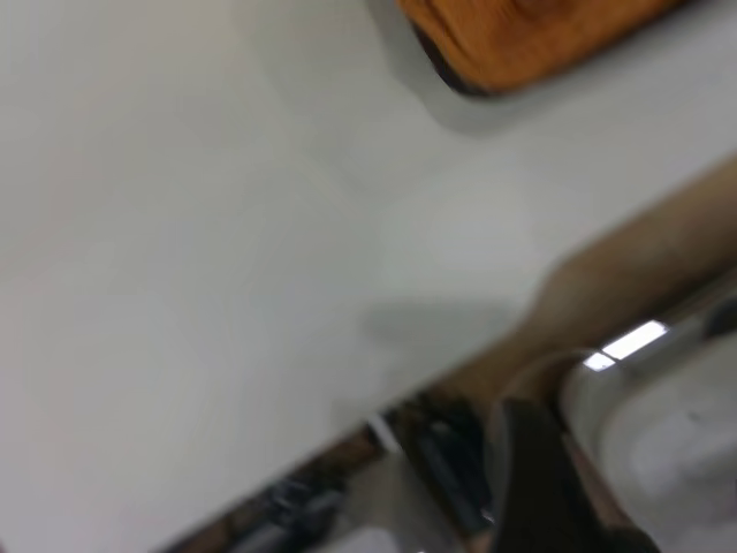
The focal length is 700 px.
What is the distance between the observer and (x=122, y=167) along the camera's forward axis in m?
0.511

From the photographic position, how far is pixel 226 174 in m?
0.505

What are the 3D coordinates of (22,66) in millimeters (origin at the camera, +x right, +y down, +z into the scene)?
(-256, -159, 515)

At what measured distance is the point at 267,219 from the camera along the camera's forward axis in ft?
1.650

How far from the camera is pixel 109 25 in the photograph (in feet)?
1.672

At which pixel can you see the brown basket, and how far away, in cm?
[531,36], 38.9 cm

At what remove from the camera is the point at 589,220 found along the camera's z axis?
48.5cm

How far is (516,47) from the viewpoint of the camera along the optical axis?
385mm

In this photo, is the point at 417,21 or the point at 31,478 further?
the point at 31,478

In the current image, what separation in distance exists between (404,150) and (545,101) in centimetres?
10.1

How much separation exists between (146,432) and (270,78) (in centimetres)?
26.9

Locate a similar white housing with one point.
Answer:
(667, 438)

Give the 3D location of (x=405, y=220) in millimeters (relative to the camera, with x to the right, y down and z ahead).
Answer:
(21, -45, 495)

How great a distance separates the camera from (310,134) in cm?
49.9

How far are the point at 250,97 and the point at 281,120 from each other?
0.090 ft

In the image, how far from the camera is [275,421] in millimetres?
507

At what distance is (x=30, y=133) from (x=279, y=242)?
0.198 m
